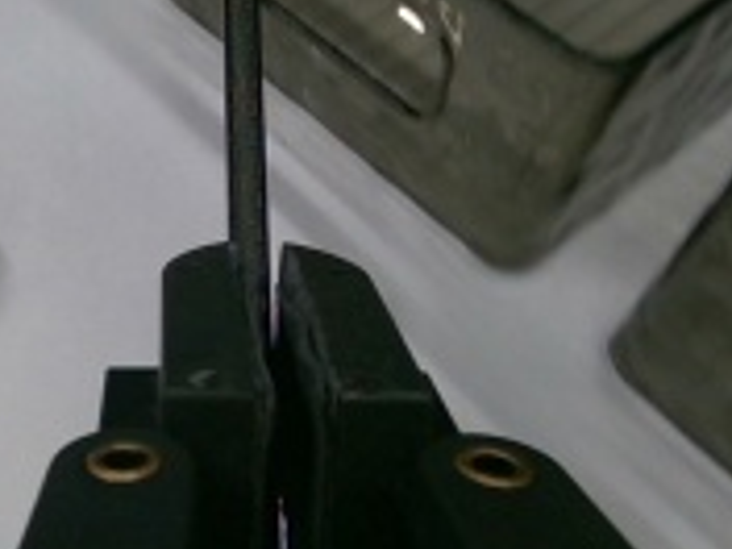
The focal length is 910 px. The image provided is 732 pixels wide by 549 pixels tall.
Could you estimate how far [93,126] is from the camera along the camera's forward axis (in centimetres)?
25.6

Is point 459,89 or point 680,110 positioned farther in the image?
point 680,110

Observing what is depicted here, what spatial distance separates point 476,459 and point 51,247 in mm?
184

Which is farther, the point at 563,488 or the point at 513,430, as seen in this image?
the point at 513,430

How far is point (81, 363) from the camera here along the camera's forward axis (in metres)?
0.216

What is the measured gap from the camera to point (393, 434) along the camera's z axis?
0.076 meters

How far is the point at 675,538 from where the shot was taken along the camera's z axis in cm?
21.2

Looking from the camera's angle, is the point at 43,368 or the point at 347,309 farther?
the point at 43,368

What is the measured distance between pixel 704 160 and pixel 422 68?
96 millimetres

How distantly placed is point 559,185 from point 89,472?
16.3 centimetres

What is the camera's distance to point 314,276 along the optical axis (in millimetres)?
96

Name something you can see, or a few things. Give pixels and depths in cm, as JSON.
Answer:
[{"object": "chopstick", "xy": [243, 2], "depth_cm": 11.6}]

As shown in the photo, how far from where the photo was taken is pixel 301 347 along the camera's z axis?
8.8cm

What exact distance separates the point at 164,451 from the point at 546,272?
0.605 ft

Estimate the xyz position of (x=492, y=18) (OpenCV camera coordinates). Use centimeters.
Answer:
(2.4, -5.1, 18.9)

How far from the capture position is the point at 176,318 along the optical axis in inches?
3.36

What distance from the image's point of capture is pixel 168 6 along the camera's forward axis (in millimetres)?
284

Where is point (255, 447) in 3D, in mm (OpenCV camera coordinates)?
(-9, 14, 75)
